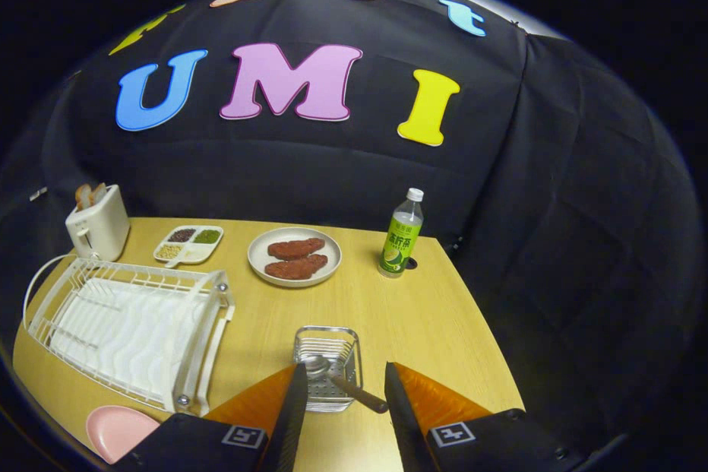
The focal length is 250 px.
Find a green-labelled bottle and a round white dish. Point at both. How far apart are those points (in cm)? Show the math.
Green-labelled bottle: at (402, 234), depth ≈ 46.0 cm
Round white dish: at (295, 257), depth ≈ 51.1 cm
Difference across the image ≈ 21.8 cm
Depth difference = 51.1 − 46.0 = 5.1 cm
Total distance = √(difference across the image² + depth difference²) = √(21.8² + 5.1²) = 22.4 cm
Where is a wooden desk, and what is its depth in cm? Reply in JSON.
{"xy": [418, 319], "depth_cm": 43.8}
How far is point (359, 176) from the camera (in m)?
0.677
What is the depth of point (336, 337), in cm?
38.0
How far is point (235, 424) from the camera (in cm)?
7.3
